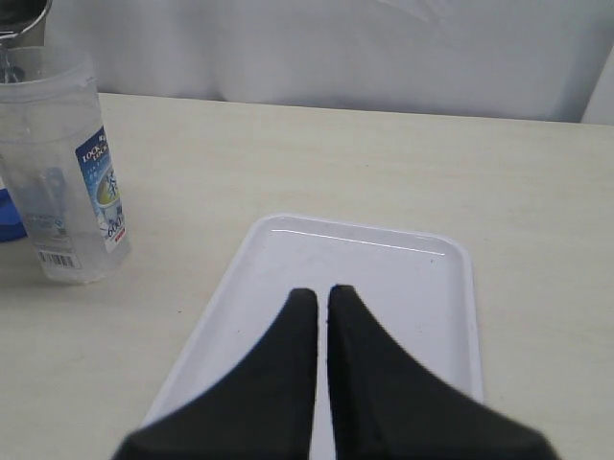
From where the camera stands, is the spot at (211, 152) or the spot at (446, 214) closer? The spot at (446, 214)
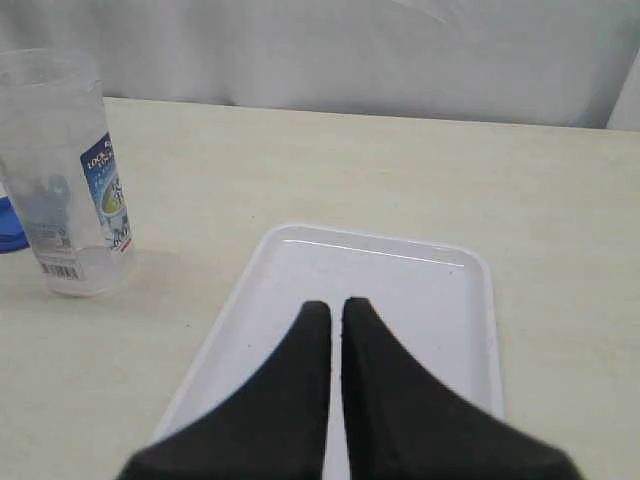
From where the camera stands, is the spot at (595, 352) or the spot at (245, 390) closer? The spot at (245, 390)
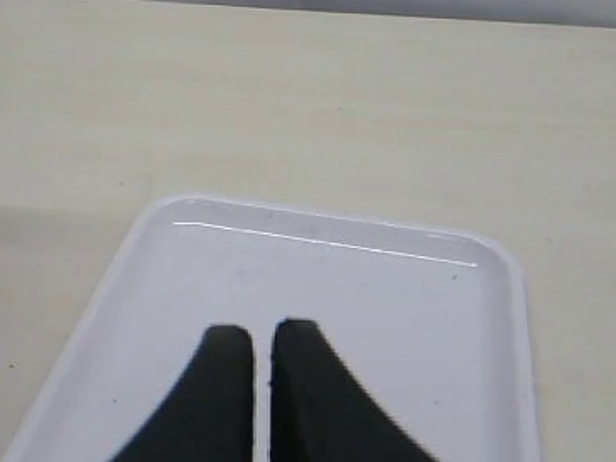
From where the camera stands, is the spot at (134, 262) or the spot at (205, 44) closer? The spot at (134, 262)
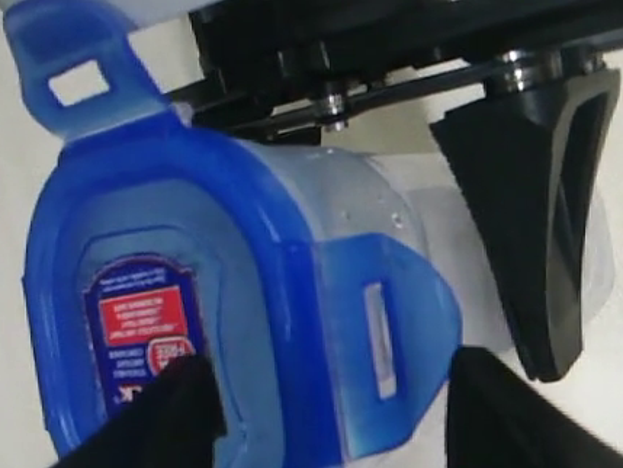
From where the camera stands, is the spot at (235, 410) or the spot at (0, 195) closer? The spot at (235, 410)
